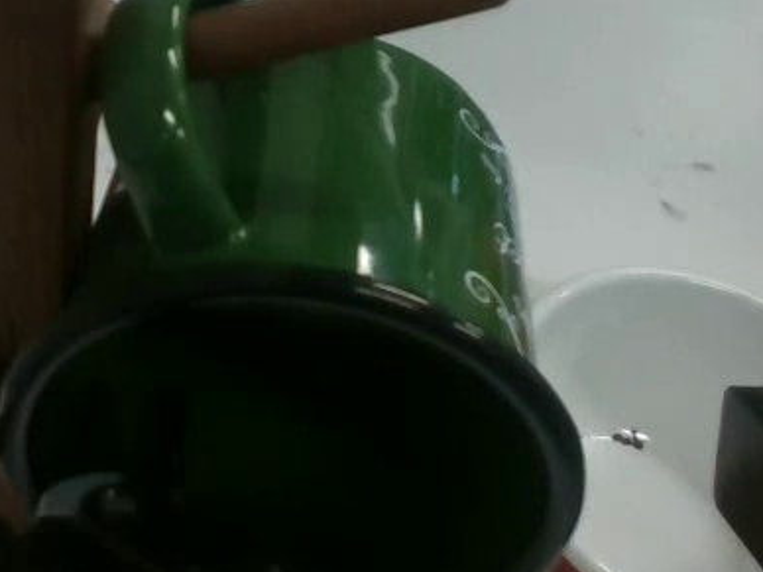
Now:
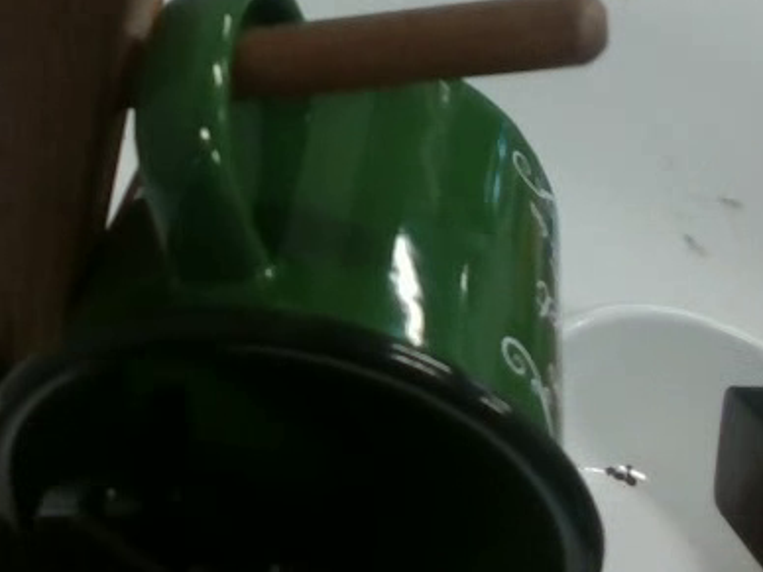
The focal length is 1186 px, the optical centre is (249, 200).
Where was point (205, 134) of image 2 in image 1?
[169, 116]
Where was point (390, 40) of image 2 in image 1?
[323, 5]
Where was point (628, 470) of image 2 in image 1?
[633, 434]
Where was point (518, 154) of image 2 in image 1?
[465, 111]
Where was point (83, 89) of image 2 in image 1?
[51, 85]
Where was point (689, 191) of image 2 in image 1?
[661, 160]
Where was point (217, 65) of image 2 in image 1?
[171, 52]
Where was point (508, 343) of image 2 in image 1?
[471, 276]
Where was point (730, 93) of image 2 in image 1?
[690, 62]
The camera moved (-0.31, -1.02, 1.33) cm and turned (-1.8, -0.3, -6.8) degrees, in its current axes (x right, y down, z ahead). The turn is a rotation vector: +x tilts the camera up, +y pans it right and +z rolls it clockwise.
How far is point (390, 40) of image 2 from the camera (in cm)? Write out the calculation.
In image 1: (323, 5)
Lens distortion: small
Without the rotation = (323, 5) rotated by (1.8, 0.3, 6.8) degrees = (355, -23)
Shift in y = -23 − 40 = -63 px
Pixels from centre = -23 − 200 = -223 px
Depth = (focal length × move down − pixels from centre × move ahead) ÷ shift = (1186 × (-1.02) − (-223) × 1.33) ÷ (-63) = (-1209.72 − (-296.59)) ÷ (-63) = -913.13 ÷ (-63) = 14.5 cm
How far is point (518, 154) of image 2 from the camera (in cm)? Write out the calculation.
In image 1: (465, 111)
Lens distortion: small
Without the rotation = (465, 111) rotated by (1.8, 0.3, 6.8) degrees = (483, 100)
Shift in y = 100 − 154 = -54 px
Pixels from centre = 100 − 200 = -100 px
Depth = (focal length × move down − pixels from centre × move ahead) ÷ shift = (1186 × (-1.02) − (-100) × 1.33) ÷ (-54) = (-1209.72 − (-133)) ÷ (-54) = -1076.72 ÷ (-54) = 19.9 cm
